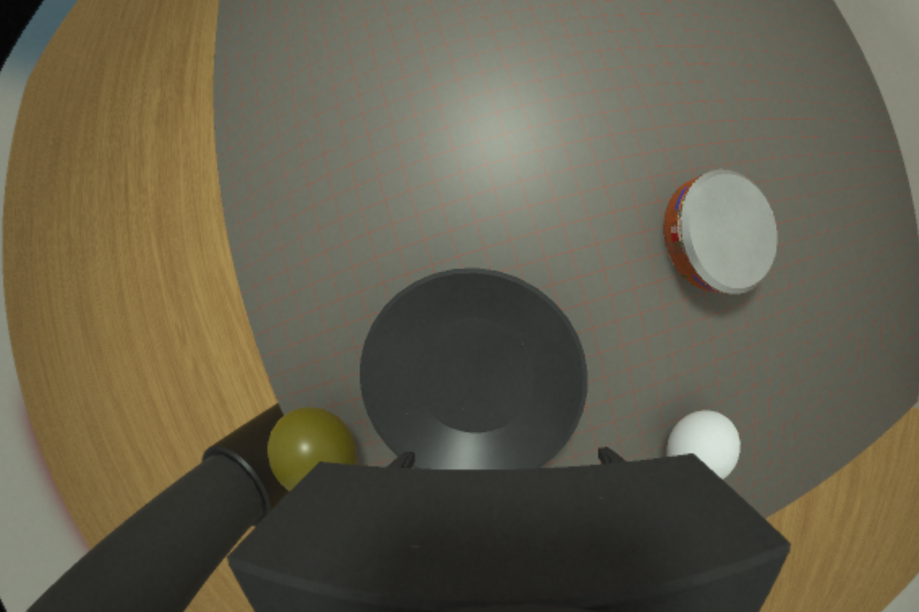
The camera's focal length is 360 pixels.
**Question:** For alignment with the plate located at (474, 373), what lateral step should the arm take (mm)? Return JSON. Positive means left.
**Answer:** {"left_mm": 21}

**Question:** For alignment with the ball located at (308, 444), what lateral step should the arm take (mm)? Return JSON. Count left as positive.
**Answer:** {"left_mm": 124}

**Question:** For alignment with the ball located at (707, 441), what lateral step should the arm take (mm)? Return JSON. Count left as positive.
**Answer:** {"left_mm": -134}

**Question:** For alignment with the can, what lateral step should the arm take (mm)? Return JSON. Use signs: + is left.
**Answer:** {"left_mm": -137}

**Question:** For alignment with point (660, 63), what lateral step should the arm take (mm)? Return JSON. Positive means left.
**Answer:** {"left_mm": -121}

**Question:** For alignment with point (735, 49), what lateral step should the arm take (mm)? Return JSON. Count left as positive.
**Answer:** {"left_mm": -203}

